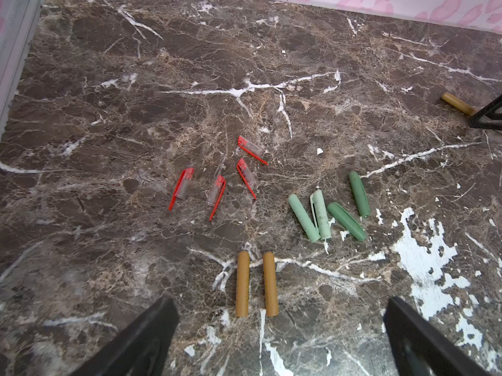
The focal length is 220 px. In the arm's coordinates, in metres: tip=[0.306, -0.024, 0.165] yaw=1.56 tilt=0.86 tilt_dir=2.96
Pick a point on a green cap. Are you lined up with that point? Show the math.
Green cap: at (337, 211)
Spot straight below the gripper: (248, 290)
Offset right in the picture ≈ 0.109 m
Offset up in the picture ≈ 0.083 m
Picture right, in the arm's axes = (cos(yaw), sin(yaw)) = (cos(1.56), sin(1.56)) = (0.011, 1.000)
Picture up, in the arm's axes = (-sin(yaw), cos(yaw)) = (-1.000, 0.011)
Move = offset right × picture right + offset up × picture up = 0.109 × (0.011, 1.000) + 0.083 × (-1.000, 0.011) = (-0.082, 0.110) m
New position = tip + move = (0.306, -0.024) + (-0.082, 0.110) = (0.224, 0.086) m
Length of the move = √((-0.082)² + 0.110²) = 0.137 m
Lined up (within 0.02 m)? 0.137 ≥ 0.02, so no
